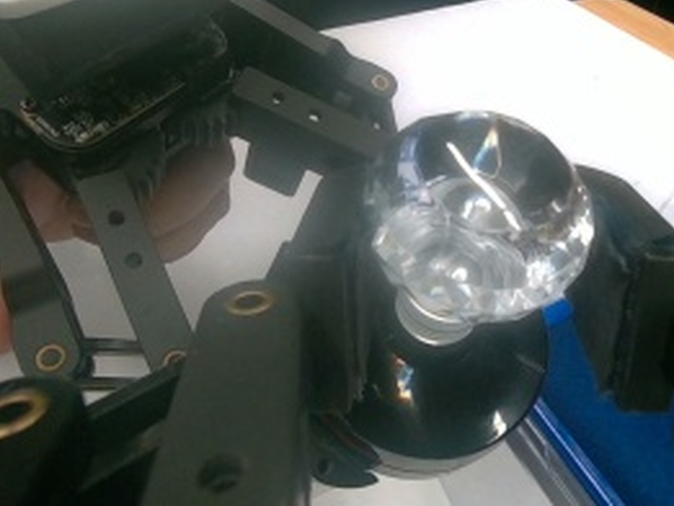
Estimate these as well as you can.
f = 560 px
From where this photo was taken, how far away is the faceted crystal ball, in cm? 7.9 cm
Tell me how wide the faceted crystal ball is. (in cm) 3.2 cm
